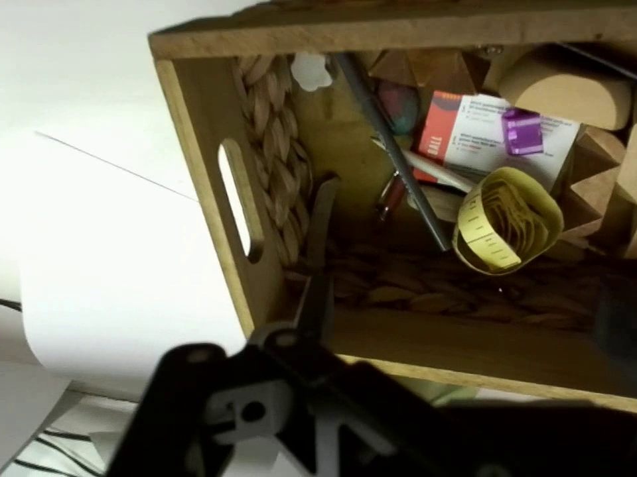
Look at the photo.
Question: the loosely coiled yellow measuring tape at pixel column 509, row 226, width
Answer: around 6.8 centimetres

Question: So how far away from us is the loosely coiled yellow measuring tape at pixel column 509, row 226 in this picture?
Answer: around 29.7 centimetres

